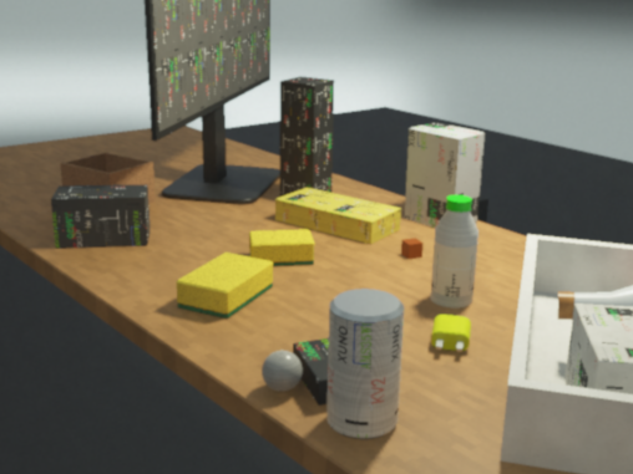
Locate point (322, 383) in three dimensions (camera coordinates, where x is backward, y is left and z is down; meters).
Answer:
(-0.765, -0.006, 0.140)

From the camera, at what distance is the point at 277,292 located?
1.027m

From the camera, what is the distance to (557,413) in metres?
0.659

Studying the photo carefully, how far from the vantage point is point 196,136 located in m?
1.866

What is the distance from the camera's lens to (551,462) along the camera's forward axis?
675 mm

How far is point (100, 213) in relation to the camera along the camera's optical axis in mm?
1156

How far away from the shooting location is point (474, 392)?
79.7 centimetres

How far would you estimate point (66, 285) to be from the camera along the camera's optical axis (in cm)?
108.1

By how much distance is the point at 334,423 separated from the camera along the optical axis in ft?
2.376

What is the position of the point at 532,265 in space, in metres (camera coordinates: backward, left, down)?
(-0.922, -0.252, 0.033)

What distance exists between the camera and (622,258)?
0.987 metres
